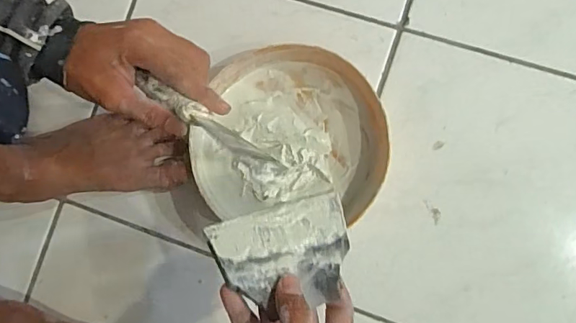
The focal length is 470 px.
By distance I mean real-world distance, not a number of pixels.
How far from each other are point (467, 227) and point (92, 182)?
1.295ft

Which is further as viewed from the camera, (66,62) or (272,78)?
(272,78)

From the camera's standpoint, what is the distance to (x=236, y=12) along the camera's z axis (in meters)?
0.532

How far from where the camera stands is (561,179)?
0.493 meters

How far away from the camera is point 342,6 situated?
20.65 inches

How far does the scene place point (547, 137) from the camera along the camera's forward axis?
0.496 metres

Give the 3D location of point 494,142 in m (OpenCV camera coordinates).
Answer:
(0.215, -0.020, 0.501)

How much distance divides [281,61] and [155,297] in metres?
0.296

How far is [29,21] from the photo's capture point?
13.90 inches

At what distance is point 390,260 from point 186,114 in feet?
0.903

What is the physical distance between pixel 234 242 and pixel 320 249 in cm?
6.3

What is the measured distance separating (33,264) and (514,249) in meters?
0.525

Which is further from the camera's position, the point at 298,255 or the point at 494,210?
the point at 494,210

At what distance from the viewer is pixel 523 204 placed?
49.4cm

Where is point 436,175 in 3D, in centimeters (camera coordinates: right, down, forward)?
(15.5, 1.5, 50.2)

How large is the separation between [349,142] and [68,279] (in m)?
0.354

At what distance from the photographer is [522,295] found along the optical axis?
0.483 m

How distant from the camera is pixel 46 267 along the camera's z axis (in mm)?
535

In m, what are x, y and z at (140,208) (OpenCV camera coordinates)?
(-0.167, 0.054, 0.529)

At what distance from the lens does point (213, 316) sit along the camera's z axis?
0.517 meters

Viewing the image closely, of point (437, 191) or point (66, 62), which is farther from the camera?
point (437, 191)
